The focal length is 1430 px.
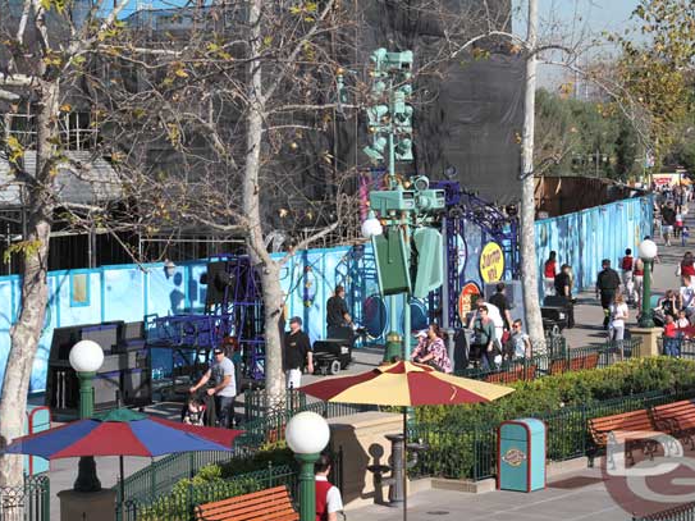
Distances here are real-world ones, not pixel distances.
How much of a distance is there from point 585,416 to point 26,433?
765 cm

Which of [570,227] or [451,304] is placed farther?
[570,227]

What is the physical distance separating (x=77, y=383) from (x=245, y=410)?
2911 mm

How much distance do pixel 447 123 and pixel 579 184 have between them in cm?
2227

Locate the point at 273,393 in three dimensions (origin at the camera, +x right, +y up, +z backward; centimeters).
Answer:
(-110, -197, -2107)

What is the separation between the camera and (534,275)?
93.9 feet

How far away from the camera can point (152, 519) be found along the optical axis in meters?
13.8

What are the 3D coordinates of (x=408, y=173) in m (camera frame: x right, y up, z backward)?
(1.75, 2.48, -40.64)

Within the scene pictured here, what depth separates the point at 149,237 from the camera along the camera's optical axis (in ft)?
107

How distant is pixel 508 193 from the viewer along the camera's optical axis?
46724mm

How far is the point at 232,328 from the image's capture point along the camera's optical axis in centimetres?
2680

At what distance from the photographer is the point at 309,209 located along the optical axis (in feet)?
106

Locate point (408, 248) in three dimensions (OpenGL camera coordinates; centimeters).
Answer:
(81, 15, -1883)

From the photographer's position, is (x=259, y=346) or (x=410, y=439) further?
(x=259, y=346)

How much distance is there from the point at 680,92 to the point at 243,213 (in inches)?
560

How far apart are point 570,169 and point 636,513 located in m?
63.7

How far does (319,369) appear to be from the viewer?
92.1 ft

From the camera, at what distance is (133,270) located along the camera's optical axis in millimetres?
26989

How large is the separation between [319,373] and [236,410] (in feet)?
14.2

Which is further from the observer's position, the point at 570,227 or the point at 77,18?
the point at 570,227

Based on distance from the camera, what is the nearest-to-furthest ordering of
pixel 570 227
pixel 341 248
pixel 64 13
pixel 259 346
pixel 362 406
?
pixel 64 13 < pixel 362 406 < pixel 259 346 < pixel 341 248 < pixel 570 227

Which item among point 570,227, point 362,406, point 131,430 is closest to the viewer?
point 131,430

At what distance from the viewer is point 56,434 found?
44.6ft
